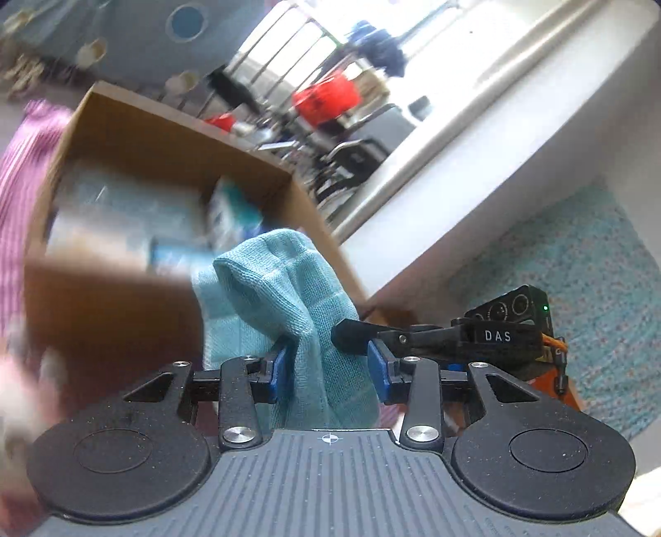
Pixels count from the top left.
Operator: Let me know the depth of the teal cloth at (289, 289). I need it in metres. Tell me briefly.
Robot: I'd estimate 0.14 m.
Operator: What's the camera's distance to the point at (570, 170), in metres? Tell me briefly.
Robot: Its depth is about 1.04 m.
Operator: is the cardboard box at (174, 149) nearer to camera compared to the point at (170, 88)
Reply YES or NO.
Robot: YES
Operator: What's the as-the-crow-flies distance from the cardboard box at (174, 149) to the teal cloth at (289, 289), in metres? Tell me briefly.
Robot: Somewhere around 0.34 m.
Operator: What's the distance to the point at (269, 36) from the camera position, in metres? Tell me briefly.
Robot: It's 1.31 m away.
Operator: How far off is the point at (335, 287) from whoever took this picture, in metres? Tell me briefly.
Robot: The camera is 0.15 m from the point at (335, 287).
Operator: Estimate how far from the lens the point at (308, 8) is. I need it in metres. Tell me briefly.
Robot: Roughly 1.23 m.
